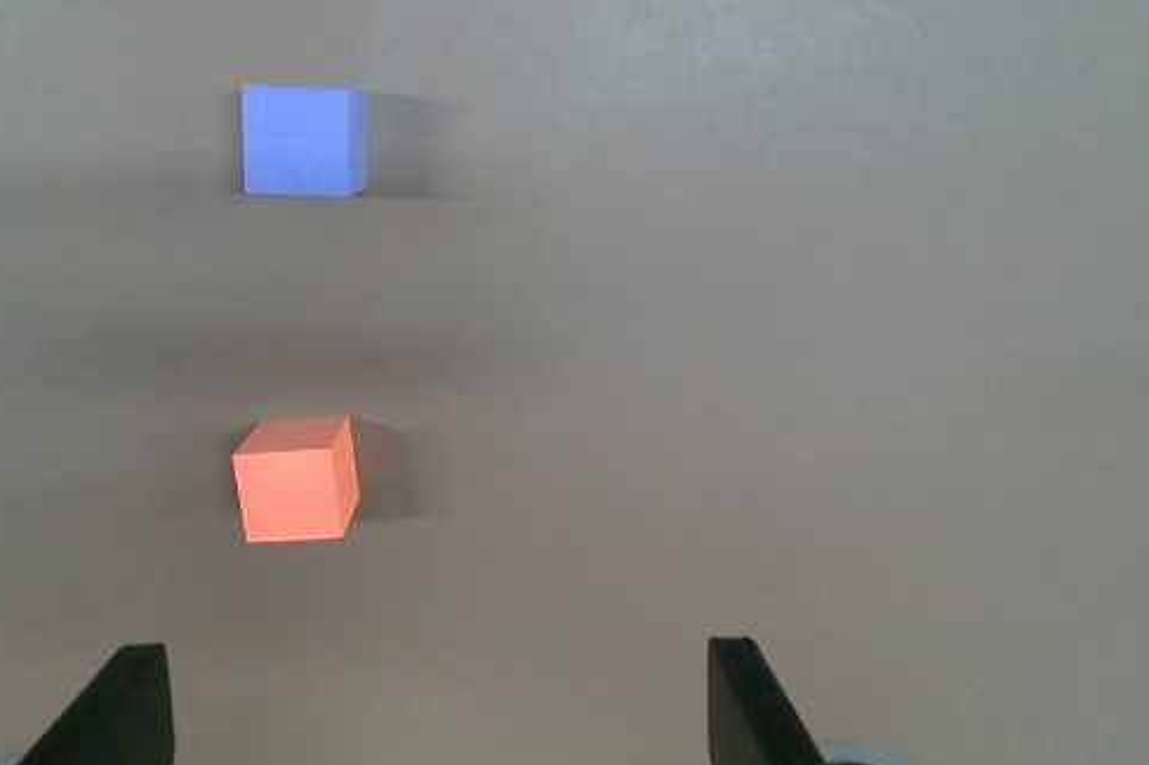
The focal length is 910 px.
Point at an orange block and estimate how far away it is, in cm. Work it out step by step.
Position in the image: (297, 481)
Edges: (293, 419), (300, 543)
Apparent span = sqrt((300 - 293)^2 + (543 - 419)^2) = 124 px
Physical span ≈ 8.1 cm
Depth = focal length * physical span / apparent span = 910 * 8.1 / 124 = 59.4 cm
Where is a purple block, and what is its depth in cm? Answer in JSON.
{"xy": [304, 142], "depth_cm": 50.6}
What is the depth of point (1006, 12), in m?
0.535
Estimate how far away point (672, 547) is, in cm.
62.8
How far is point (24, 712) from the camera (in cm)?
67.4
